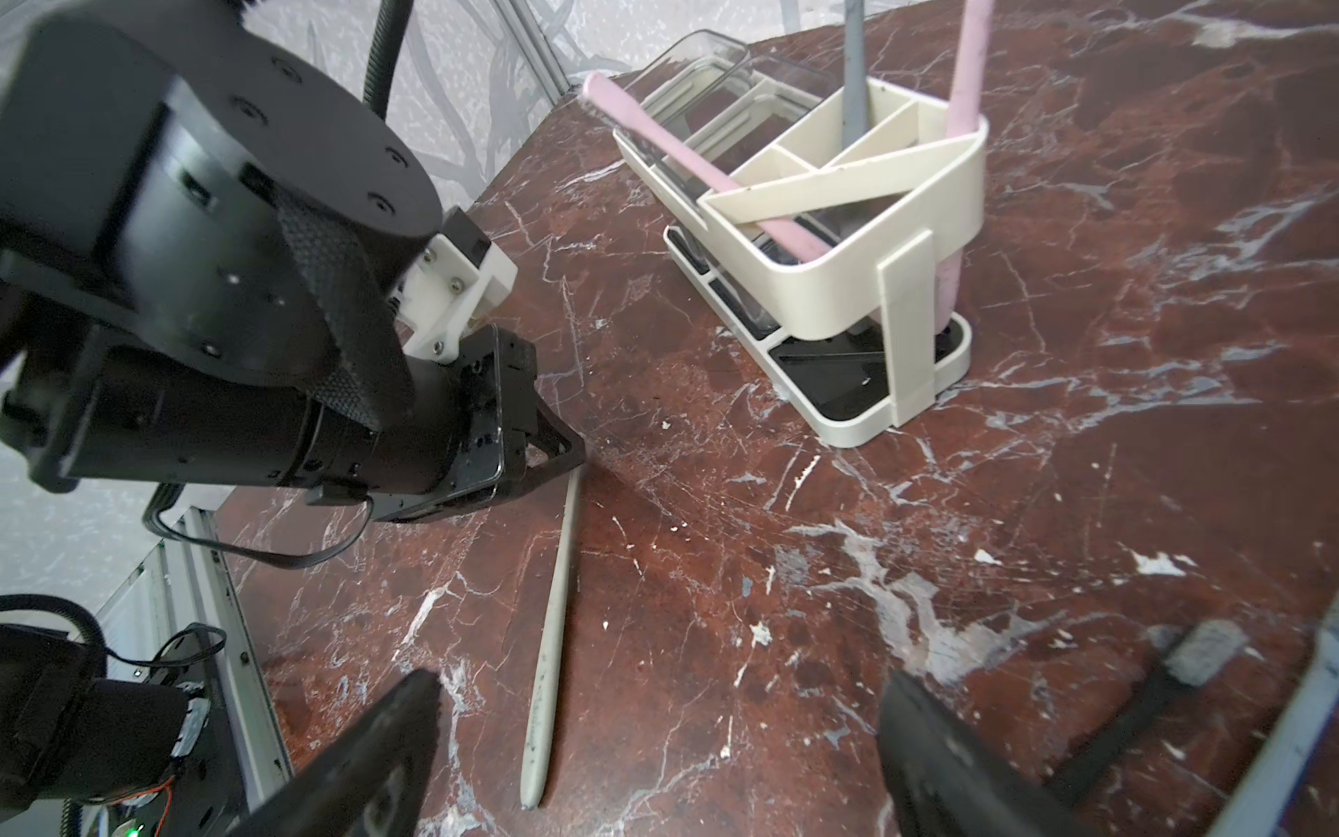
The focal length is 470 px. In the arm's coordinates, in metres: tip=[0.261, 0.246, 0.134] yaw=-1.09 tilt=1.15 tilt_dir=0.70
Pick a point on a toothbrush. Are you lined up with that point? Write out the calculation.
Toothbrush: pixel (607, 97)
Spot straight below the gripper: (797, 742)
Error right in the picture ≈ -0.002 m
Error up in the picture ≈ 0.177 m
Picture right, in the arm's axes = (cos(yaw), sin(yaw)) = (cos(-1.09), sin(-1.09)) = (0.462, -0.887)
Picture up, in the arm's axes = (-sin(yaw), cos(yaw)) = (0.887, 0.462)
Move = error right · picture right + error up · picture up = -0.002 · (0.462, -0.887) + 0.177 · (0.887, 0.462) = (0.156, 0.084) m
Target = tip + move = (0.261, 0.246) + (0.156, 0.084) = (0.417, 0.330) m
Distance to move = √(0.156² + 0.084²) = 0.177 m
Lined up (within 0.02 m)? 0.177 ≥ 0.02, so no
